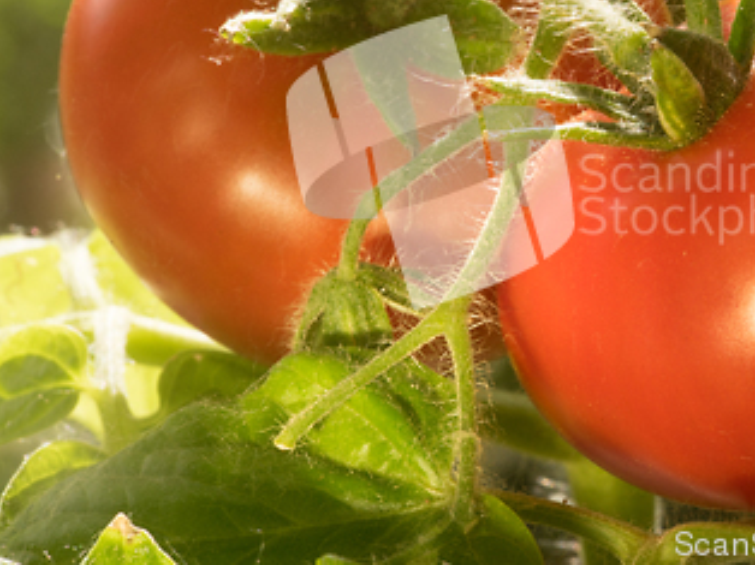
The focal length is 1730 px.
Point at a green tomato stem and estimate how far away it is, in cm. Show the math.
Location: (465, 409)
Edges: (460, 301), (467, 525)
Size in the image = √((467 - 460)² + (525 - 301)²) = 224 px
True size ≈ 2.7 cm
Depth = focal length × true size / size in the image = 1730 × 2.7 / 224 = 20.9 cm
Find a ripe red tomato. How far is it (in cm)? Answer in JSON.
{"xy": [224, 102], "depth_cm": 22.3}
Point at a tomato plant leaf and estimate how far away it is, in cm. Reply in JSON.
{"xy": [270, 486], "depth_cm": 20.9}
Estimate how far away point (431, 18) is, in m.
0.22
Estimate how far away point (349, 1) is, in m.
0.22
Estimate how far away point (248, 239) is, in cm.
22.9
